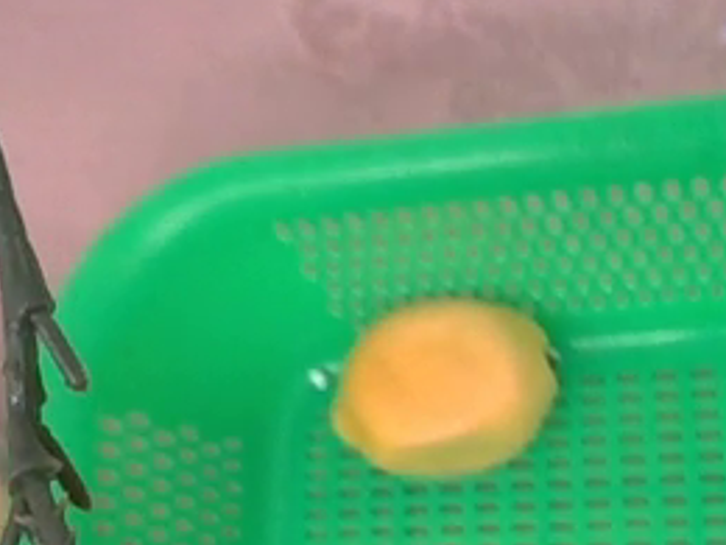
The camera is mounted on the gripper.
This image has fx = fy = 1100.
Of pixel <400, 85> and pixel <157, 252>, nearest the camera position is pixel <157, 252>.
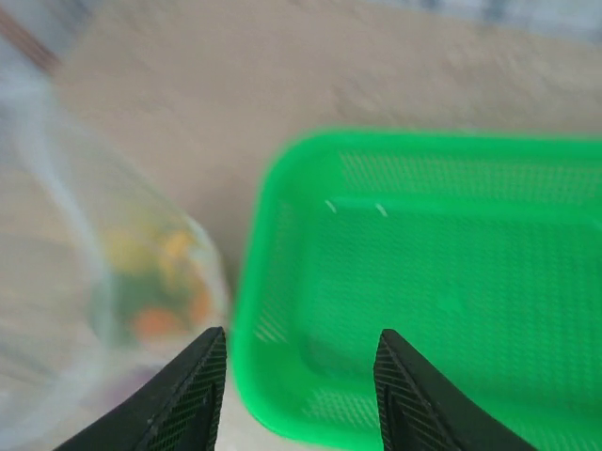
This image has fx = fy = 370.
Of pixel <28, 375> and pixel <532, 270>, nearest the camera position is pixel <532, 270>.
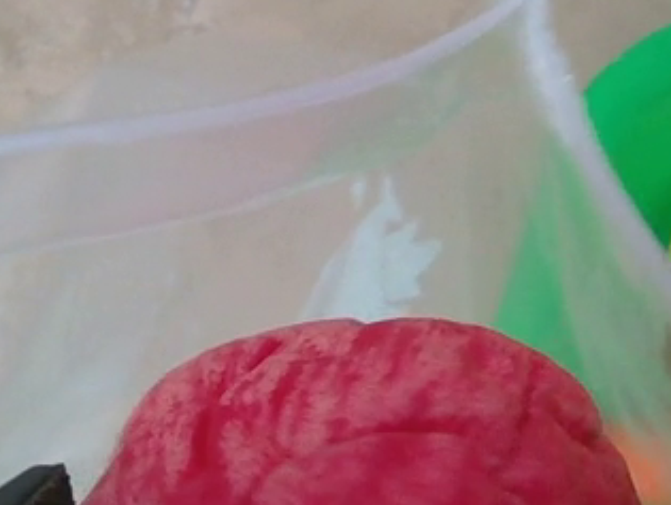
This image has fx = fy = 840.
Of pixel <141, 86> and pixel <578, 482>, nearest the camera position is pixel <578, 482>.
